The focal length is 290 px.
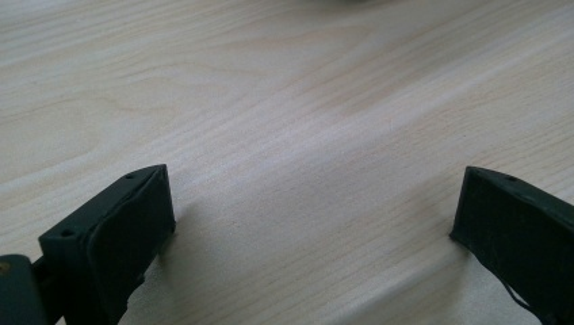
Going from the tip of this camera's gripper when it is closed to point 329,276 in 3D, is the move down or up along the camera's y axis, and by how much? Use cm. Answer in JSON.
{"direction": "down", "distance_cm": 2.8}

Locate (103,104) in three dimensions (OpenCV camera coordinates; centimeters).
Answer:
(-7.6, -2.4, 12.1)

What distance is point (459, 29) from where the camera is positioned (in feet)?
0.454

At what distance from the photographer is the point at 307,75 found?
5.00 inches

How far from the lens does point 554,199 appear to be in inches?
2.57

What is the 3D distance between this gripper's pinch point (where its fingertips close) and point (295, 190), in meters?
0.012

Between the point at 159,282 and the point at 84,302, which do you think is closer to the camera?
the point at 84,302

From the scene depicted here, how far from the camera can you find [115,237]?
0.062 m

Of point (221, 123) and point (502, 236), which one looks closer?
point (502, 236)

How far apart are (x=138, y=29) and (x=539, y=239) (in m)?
0.169

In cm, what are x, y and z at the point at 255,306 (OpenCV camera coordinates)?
(-1.0, 4.3, 8.8)

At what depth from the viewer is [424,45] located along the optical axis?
0.134m

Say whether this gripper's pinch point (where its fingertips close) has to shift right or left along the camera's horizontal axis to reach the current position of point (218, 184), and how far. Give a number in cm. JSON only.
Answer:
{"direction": "left", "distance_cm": 3.4}

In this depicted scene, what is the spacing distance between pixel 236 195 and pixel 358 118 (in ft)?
0.184

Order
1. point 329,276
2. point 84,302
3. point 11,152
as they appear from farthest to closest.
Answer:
1. point 11,152
2. point 329,276
3. point 84,302

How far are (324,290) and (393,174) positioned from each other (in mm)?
47

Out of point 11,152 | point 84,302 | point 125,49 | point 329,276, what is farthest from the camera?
point 125,49

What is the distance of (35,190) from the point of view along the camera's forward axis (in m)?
0.105

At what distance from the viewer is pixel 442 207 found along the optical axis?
3.94 inches

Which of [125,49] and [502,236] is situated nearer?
[502,236]

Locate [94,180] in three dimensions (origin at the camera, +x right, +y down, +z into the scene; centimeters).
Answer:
(-7.0, 0.7, 10.6)

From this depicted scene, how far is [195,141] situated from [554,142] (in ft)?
0.447

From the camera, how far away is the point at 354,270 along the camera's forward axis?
9.2 centimetres

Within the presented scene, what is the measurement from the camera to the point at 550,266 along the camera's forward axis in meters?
0.061

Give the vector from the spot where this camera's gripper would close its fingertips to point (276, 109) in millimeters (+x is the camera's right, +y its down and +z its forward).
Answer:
(-14, -29, 6)

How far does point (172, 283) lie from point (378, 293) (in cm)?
6.3
